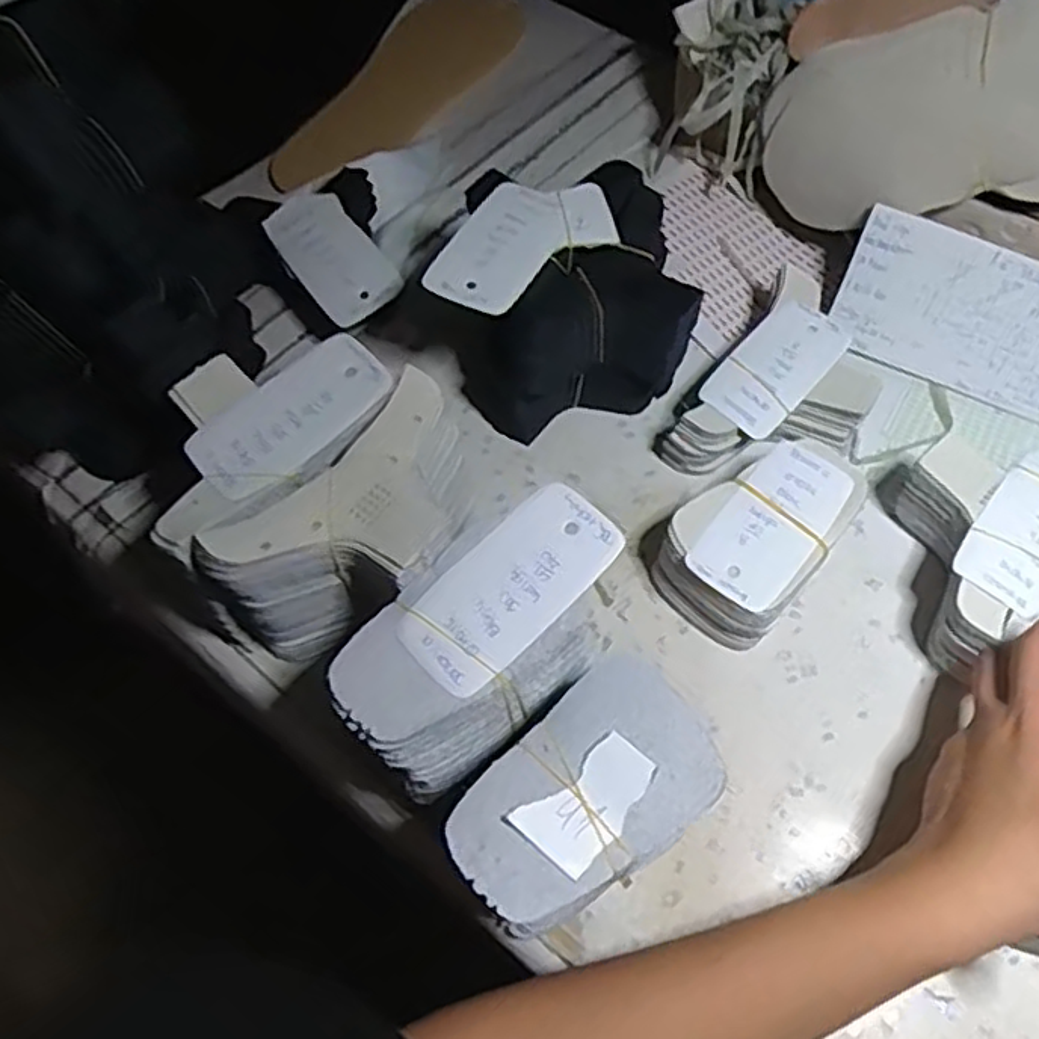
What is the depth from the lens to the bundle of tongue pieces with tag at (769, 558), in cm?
48.4
